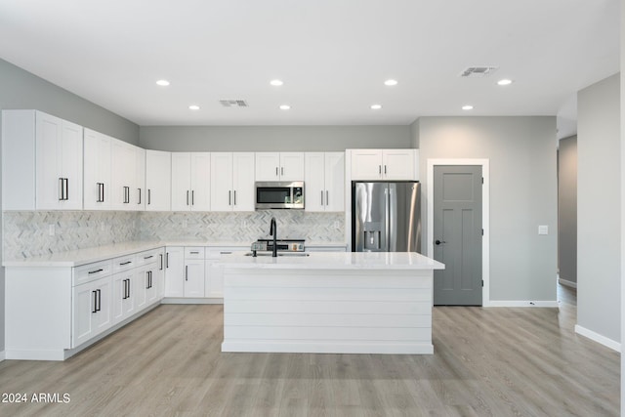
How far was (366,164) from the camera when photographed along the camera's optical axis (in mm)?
5766

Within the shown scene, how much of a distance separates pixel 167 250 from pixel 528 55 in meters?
5.03

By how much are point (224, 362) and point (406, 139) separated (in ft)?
14.3

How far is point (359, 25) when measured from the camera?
2.89 meters

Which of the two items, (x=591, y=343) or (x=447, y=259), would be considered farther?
(x=447, y=259)

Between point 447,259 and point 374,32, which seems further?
point 447,259

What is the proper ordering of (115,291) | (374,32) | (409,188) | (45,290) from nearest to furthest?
(374,32) → (45,290) → (115,291) → (409,188)

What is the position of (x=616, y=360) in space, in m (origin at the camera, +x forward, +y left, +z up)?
(3.60, -2.80, -1.40)

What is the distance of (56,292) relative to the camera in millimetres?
3568

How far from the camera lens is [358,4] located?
2.60 metres

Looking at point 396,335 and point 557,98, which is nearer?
point 396,335

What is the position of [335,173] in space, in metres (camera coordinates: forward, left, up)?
(6.00, -0.35, 0.54)

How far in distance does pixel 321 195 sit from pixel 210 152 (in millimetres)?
1841

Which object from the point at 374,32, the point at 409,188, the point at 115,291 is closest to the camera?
the point at 374,32

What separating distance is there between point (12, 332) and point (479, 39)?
4.77m

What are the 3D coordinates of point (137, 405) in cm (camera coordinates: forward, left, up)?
(276, 123, -139)

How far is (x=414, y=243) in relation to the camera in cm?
540

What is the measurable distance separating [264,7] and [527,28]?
6.48 feet

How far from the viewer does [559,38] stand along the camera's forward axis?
3109mm

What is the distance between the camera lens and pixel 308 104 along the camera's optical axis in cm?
500

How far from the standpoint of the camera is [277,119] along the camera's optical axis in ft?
19.2

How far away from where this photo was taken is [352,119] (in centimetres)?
585

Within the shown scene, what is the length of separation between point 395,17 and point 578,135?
3.05 metres
